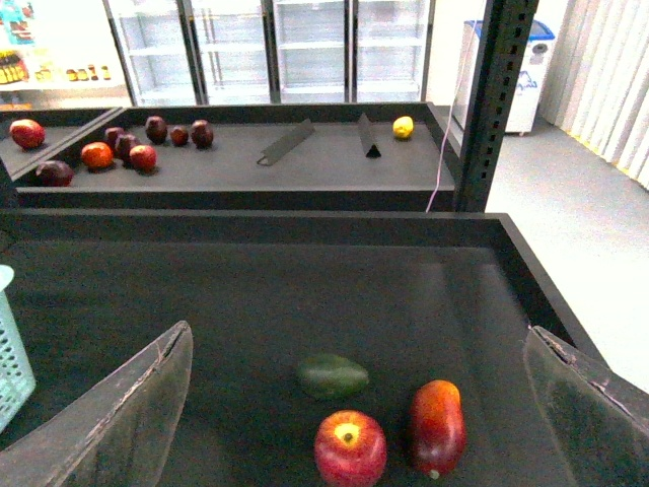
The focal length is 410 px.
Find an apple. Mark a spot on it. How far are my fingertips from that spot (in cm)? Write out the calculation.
Where the fingertips would meet: pixel (356, 339), depth: about 10.0 cm
Apple: pixel (351, 448), depth: about 42.5 cm
Forward = object depth - fingertip depth = 42.5 - 10.0 = 32.5 cm
Right of the fingertips: about 2.0 cm
Down from the fingertips: about 19.0 cm
Total distance = sqrt(forward^2 + right^2 + down^2) = sqrt(32.5^2 + 2.0^2 + 19.0^2) = 37.7 cm
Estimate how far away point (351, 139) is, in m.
1.414
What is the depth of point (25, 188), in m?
0.998
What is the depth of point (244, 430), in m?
0.510
